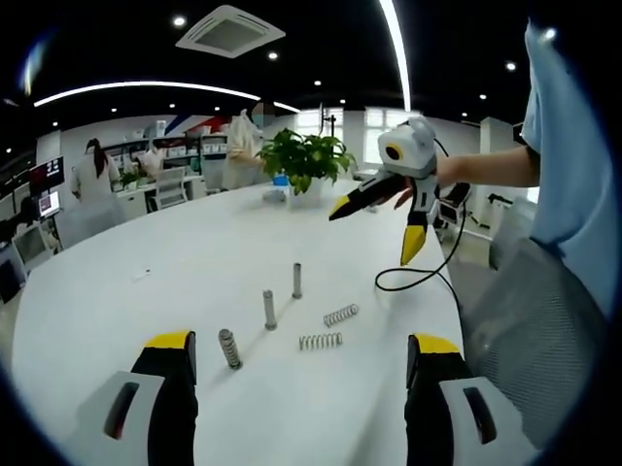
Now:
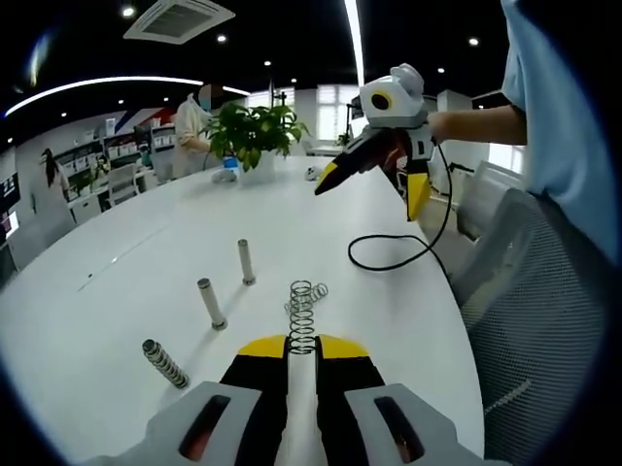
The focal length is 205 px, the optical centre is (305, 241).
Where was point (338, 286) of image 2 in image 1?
[367, 308]
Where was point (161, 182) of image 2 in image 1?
[210, 189]
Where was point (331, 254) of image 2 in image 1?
[363, 282]
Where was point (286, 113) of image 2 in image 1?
[336, 143]
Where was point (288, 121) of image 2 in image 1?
[337, 151]
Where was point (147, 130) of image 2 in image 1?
[197, 136]
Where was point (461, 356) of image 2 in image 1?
hidden
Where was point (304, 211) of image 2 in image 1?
[345, 239]
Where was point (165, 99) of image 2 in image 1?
[216, 108]
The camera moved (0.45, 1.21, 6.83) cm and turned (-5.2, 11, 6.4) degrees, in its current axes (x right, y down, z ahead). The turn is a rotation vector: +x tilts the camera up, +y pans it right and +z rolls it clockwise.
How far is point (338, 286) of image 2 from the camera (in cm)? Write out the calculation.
In image 1: (367, 308)
Lens distortion: small
Corrected for the turn = (367, 308) rotated by (5.2, -11, -6.4) degrees = (331, 281)
Shift in x = 331 - 338 = -7 px, too small to triangulate
Depth by eye: about 24.4 cm
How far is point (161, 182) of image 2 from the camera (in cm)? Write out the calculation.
In image 1: (210, 189)
Lens distortion: too large to triangulate
Depth by eye: about 192.5 cm
